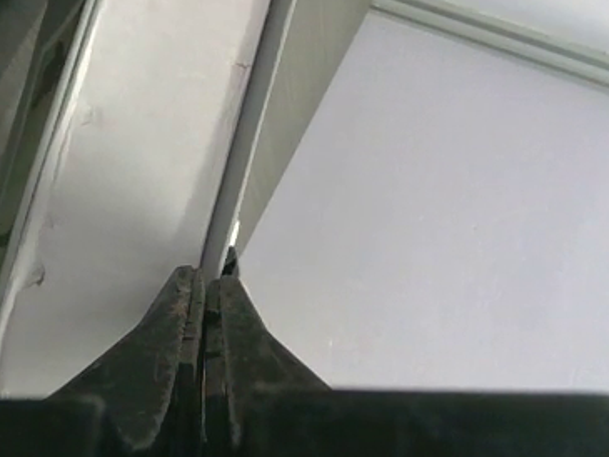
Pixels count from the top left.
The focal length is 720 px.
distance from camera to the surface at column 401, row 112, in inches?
34.4 in.
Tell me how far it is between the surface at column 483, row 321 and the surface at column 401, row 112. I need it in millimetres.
258 mm.
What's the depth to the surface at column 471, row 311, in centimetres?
80.0 cm.
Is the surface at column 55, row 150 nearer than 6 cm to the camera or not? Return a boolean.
False
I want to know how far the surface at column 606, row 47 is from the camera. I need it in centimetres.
85.5 cm.
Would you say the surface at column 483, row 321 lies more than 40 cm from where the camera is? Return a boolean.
True
